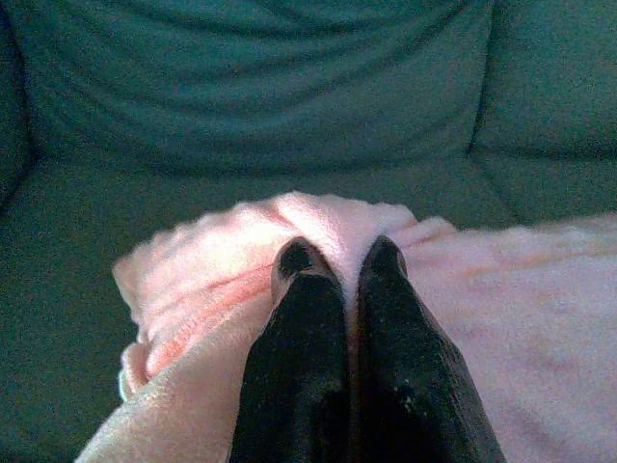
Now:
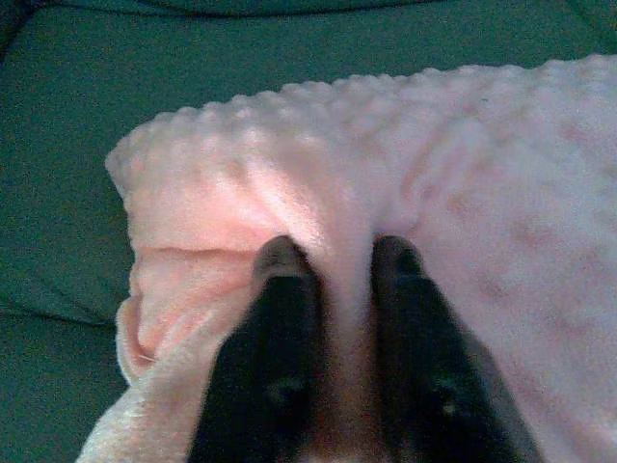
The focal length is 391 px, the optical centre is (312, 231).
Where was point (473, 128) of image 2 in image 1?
hidden
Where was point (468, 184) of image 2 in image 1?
hidden
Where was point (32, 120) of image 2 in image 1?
[39, 254]
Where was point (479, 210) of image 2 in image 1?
hidden
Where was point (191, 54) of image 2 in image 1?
[178, 203]
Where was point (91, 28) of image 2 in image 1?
[97, 176]
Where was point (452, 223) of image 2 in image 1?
hidden
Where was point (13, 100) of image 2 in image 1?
[23, 236]
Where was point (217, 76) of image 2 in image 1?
hidden
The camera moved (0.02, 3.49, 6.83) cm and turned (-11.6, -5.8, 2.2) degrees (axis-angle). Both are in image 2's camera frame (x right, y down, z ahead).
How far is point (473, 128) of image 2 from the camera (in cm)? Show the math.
Match in image 1: hidden, so can't triangulate
Estimated depth ≈ 12.3 cm
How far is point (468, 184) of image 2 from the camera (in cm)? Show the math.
Match in image 1: hidden, so can't triangulate
Estimated depth ≈ 11.3 cm
